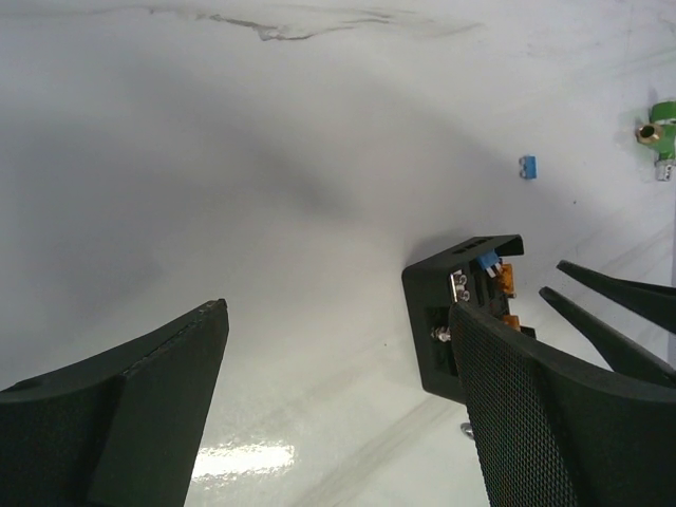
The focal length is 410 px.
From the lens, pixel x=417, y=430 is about 26 cm away.
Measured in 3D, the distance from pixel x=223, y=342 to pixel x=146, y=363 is 6 cm.
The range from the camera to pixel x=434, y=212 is 27 cm.
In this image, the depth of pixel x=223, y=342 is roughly 15 cm.
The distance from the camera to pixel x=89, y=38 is 15 cm.
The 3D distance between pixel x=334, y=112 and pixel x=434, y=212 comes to 10 cm.
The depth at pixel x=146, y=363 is 9 cm.
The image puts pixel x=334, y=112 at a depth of 22 cm.
